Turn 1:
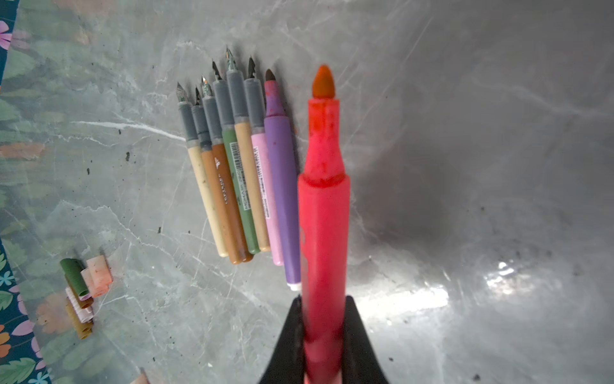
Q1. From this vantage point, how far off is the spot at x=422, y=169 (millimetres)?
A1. 106 mm

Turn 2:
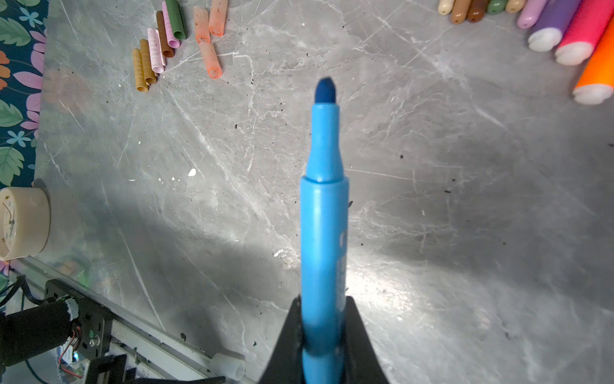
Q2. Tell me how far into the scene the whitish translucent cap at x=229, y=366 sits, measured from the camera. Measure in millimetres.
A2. 230 mm

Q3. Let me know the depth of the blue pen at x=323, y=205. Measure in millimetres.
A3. 58 mm

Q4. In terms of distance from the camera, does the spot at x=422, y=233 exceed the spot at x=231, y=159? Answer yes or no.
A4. No

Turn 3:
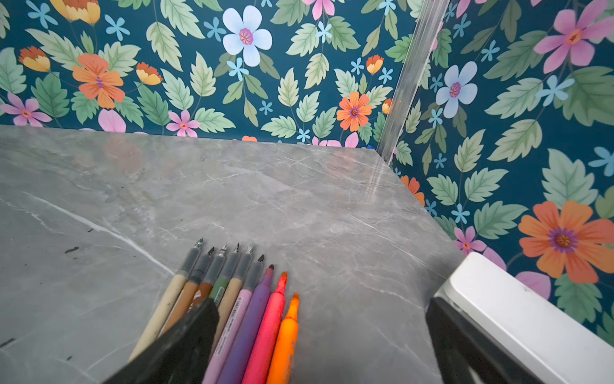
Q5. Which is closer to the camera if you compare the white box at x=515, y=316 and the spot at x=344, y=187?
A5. The white box at x=515, y=316

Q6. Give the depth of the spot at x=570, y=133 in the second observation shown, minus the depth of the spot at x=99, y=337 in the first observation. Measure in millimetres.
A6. -187 mm

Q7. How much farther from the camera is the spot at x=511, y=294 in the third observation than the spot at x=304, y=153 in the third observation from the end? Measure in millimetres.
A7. 58 mm

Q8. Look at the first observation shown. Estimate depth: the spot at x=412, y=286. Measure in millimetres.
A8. 116 mm

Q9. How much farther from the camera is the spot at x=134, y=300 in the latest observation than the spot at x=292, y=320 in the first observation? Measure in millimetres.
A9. 113 mm

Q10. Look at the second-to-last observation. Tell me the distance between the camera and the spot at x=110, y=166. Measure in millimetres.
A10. 337 mm

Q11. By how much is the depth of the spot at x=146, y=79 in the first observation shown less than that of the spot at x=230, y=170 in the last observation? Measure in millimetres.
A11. 174 mm

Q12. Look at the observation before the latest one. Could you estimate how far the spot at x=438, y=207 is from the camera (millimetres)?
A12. 161 mm

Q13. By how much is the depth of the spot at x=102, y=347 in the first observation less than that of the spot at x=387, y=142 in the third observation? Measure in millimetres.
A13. 231 mm

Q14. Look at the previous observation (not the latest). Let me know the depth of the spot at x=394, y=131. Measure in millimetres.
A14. 175 mm

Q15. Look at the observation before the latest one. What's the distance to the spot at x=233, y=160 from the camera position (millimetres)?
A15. 239 mm

